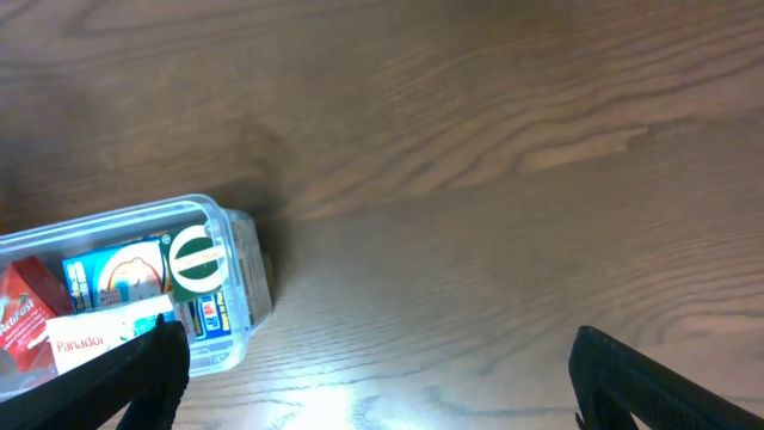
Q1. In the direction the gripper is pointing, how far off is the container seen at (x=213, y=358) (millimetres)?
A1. Around 171 millimetres.

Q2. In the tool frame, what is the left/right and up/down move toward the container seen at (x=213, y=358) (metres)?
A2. Left: 0.140 metres; down: 0.174 metres.

